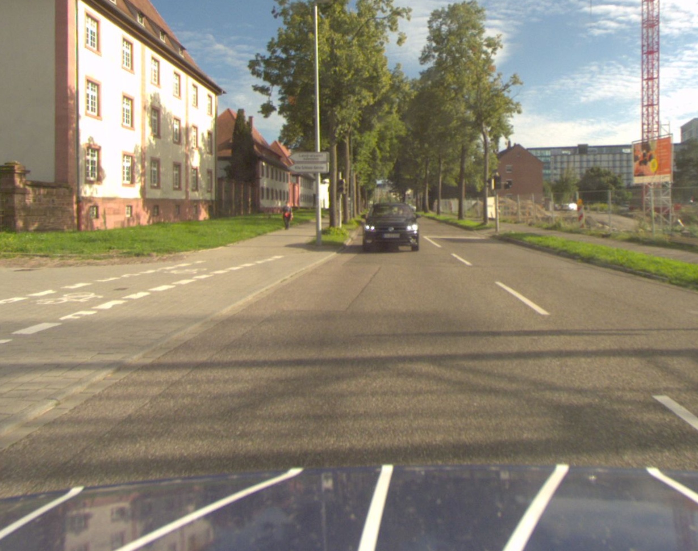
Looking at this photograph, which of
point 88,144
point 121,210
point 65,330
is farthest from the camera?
point 121,210

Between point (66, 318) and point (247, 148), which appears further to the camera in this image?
point (247, 148)

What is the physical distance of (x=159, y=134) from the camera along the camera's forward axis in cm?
3412

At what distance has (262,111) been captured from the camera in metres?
22.0

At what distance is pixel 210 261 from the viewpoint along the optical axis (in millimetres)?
14792

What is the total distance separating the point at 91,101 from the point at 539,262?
75.7 feet

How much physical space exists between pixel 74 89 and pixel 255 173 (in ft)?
119

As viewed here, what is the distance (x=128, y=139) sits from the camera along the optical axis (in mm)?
29633

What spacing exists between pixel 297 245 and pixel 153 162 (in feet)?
59.4

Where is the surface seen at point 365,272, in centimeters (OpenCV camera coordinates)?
(42, -11, 1213)

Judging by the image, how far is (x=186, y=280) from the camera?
11.0 m

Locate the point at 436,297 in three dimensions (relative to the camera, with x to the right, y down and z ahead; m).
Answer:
(1.56, 0.35, 9.07)

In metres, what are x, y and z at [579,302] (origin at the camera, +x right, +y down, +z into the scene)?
(3.87, 0.44, 8.51)

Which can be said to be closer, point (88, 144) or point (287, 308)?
point (287, 308)

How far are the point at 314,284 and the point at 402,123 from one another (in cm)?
4791

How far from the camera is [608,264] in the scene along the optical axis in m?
13.0

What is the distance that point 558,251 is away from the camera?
16.7 meters

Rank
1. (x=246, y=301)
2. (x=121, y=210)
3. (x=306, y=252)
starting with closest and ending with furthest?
(x=246, y=301) → (x=306, y=252) → (x=121, y=210)

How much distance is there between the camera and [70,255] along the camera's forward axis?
627 inches

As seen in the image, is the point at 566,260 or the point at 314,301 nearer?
the point at 314,301

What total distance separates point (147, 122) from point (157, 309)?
90.1 ft

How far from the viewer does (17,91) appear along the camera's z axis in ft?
78.4

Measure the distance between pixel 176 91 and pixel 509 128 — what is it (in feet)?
79.1
